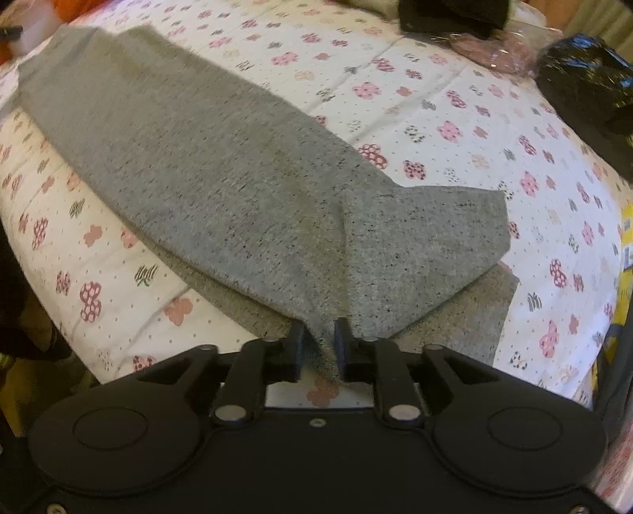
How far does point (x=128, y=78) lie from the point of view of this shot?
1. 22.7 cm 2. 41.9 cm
1.
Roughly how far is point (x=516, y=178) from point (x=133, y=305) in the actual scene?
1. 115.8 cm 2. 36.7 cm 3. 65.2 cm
2.
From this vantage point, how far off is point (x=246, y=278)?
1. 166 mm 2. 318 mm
1.
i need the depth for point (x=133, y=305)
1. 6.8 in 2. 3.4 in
1.
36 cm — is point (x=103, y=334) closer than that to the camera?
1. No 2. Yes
2.
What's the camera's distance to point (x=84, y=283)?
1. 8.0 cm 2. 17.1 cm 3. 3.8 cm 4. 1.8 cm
2.
